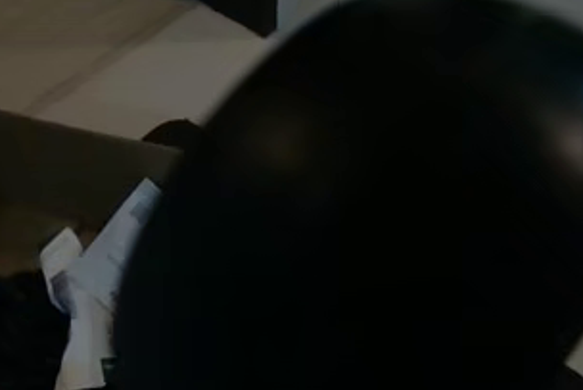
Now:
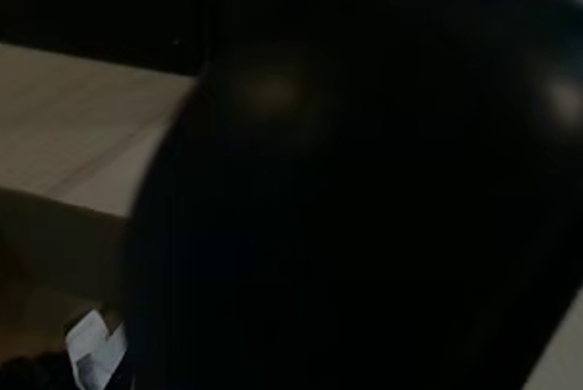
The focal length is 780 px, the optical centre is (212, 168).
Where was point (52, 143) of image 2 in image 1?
[24, 64]
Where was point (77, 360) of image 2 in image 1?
[52, 277]
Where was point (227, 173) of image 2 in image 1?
moved
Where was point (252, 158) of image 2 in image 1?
moved
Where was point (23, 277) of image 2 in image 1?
out of view
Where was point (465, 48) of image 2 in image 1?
moved
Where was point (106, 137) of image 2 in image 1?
[79, 58]
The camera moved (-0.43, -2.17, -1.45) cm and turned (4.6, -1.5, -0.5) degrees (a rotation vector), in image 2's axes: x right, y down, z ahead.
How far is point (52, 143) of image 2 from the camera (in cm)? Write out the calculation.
Match in image 1: (24, 64)
Lens distortion: small
Corrected for the turn = (24, 64) rotated by (-4.6, 1.5, 0.5) degrees = (47, 126)
Disparity in y = 126 - 143 = -17 px
Pixels from centre = 126 - 168 = -42 px
Depth = (focal length × move down - pixels from centre × move ahead) / disparity = (780 × (-2.17) - (-42) × (-1.45)) / (-17) = (-1692.6 - 60.9) / (-17) = -1753.5 / (-17) = 103.1 cm
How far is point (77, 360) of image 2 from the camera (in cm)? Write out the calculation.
Match in image 1: (52, 277)
Lens distortion: small
Corrected for the turn = (52, 277) rotated by (-4.6, 1.5, 0.5) degrees = (70, 340)
Disparity in y = 340 - 360 = -20 px
Pixels from centre = 340 - 168 = 172 px
Depth = (focal length × move down - pixels from centre × move ahead) / disparity = (780 × (-2.17) - 172 × (-1.45)) / (-20) = (-1692.6 - (-249.4)) / (-20) = -1443.2 / (-20) = 72.2 cm
